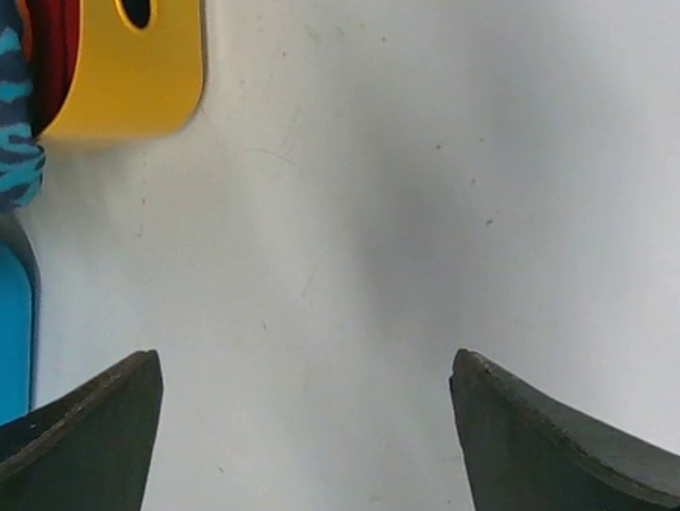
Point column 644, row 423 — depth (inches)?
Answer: 12.3 inches
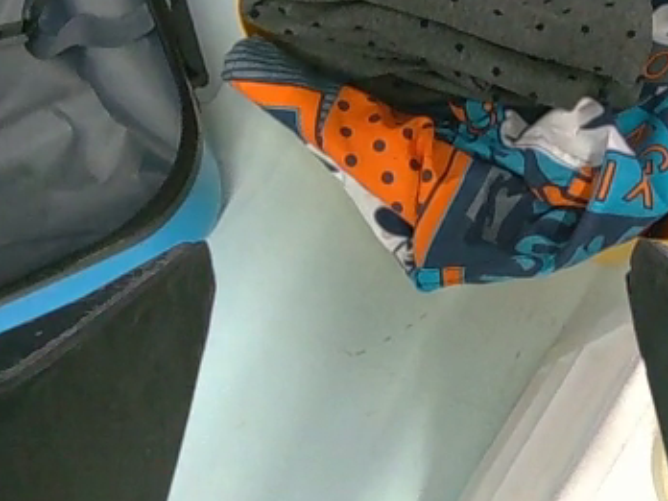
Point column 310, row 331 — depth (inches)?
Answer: 19.5 inches
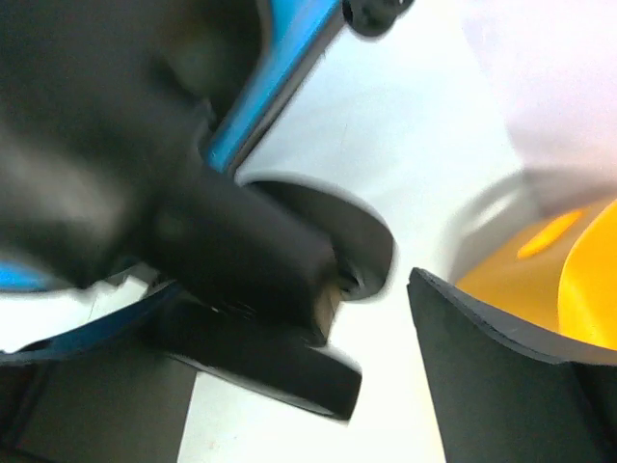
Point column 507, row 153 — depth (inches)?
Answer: 17.5 inches
